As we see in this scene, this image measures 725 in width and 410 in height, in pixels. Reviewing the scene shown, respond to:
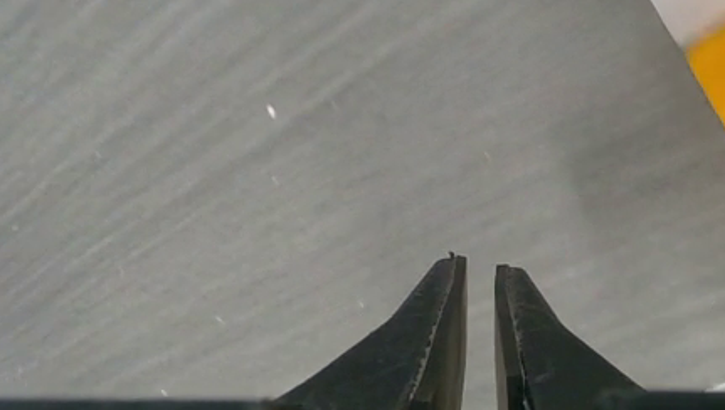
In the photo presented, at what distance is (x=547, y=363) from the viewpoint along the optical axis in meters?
0.088

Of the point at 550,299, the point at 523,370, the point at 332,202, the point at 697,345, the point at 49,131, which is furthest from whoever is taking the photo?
the point at 49,131

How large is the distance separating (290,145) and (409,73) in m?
0.055

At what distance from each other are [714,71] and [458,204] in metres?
0.094

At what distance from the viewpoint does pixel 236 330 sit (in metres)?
0.296

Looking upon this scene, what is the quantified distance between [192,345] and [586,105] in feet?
0.640

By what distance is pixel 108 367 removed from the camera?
34.9 cm

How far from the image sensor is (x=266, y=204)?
27.0cm

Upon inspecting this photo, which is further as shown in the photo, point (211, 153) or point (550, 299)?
point (211, 153)

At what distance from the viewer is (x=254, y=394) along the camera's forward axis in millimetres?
301

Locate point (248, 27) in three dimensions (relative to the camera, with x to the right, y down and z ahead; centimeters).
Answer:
(-3.7, -6.0, 25.3)

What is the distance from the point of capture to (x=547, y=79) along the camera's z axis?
19.9 centimetres

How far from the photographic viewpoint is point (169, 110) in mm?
284

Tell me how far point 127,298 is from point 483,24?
0.202 m

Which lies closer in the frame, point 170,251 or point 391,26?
point 391,26

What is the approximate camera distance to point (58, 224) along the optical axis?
0.339 metres

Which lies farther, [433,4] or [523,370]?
[433,4]

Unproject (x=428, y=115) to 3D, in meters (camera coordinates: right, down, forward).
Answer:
(0.021, -0.028, 0.223)

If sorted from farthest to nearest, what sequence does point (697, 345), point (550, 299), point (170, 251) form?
point (170, 251) → point (550, 299) → point (697, 345)

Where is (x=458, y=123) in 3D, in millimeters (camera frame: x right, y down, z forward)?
(29, -25, 218)

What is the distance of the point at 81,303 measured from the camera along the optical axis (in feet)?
1.135

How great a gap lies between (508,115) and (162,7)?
0.136 meters

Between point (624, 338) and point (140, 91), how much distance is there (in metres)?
0.197
